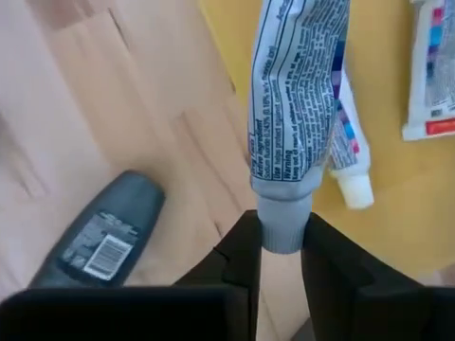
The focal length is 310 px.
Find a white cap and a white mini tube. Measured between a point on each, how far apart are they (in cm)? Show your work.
White cap: at (355, 184), depth ≈ 17.4 cm
White mini tube: at (442, 112), depth ≈ 17.0 cm
Offset in the image plane ≈ 6.2 cm
Depth offset = 17.4 - 17.0 = 0.4 cm
Total distance = √(offset in the image plane² + depth offset²) = √(6.2² + 0.4²) = 6.2 cm
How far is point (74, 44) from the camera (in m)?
0.166
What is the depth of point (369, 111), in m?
0.176
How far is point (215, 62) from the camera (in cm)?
17.1
